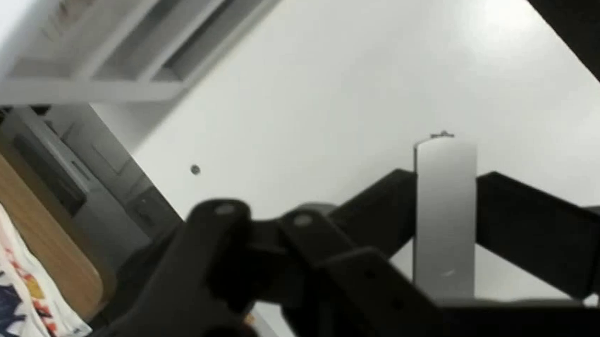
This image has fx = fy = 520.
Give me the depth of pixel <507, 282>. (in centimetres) Approx. 36.9cm
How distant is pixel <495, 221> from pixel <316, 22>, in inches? Approx. 10.8in
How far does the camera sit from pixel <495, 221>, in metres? Approx. 0.147m
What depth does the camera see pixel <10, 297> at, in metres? Approx. 0.529m
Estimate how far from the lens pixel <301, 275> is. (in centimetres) Approx. 11.1cm
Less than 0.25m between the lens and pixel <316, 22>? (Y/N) N
